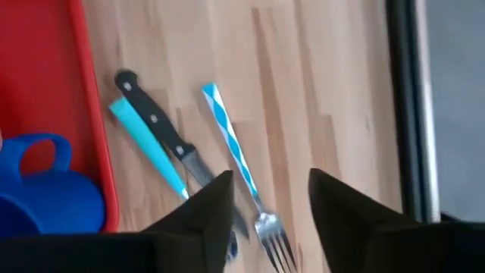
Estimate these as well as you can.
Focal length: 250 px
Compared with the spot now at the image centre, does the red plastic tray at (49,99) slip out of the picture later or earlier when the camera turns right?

Earlier.

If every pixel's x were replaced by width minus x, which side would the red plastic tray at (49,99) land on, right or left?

Right.

